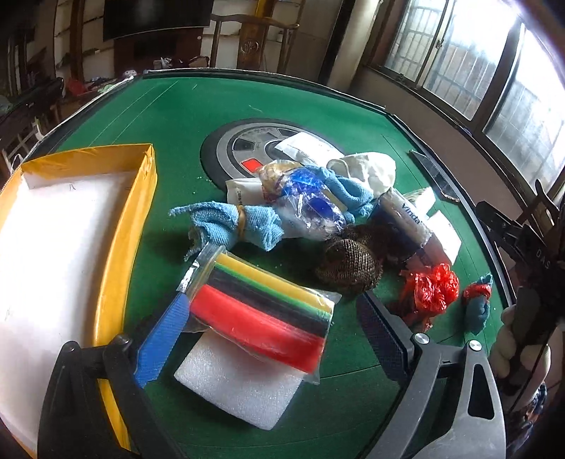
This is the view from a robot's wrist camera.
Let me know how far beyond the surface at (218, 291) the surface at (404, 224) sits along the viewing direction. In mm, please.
approx. 28 mm
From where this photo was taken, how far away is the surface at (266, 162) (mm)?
approx. 256 mm
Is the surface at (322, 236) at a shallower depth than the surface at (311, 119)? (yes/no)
yes
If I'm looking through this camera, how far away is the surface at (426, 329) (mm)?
approx. 158 mm
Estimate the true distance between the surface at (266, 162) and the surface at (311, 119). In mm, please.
approx. 202 mm
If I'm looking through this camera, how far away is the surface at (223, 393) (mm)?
approx. 95 mm
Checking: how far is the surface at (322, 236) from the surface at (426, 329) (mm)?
approx. 146 mm
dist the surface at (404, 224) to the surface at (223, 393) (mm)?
approx. 167 mm
